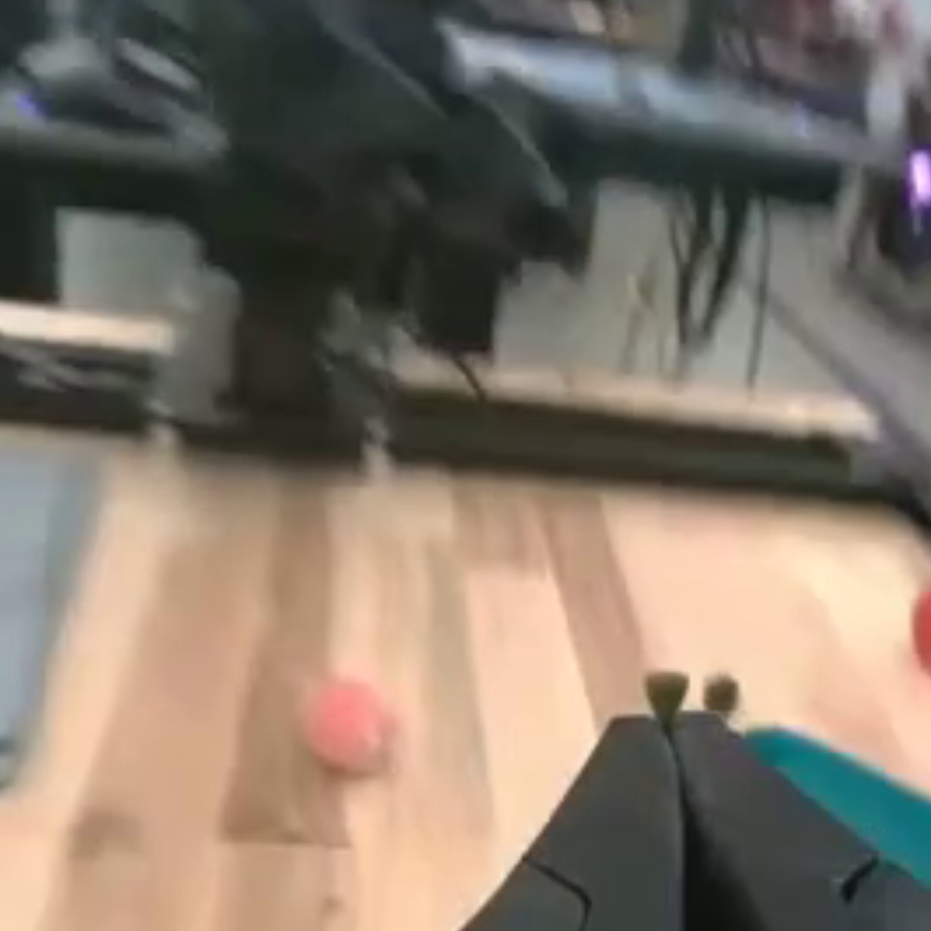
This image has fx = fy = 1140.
the pink ball at (344, 719) span across (cm) = 2.9
the pink ball at (344, 719) camera depth (cm) = 38.1
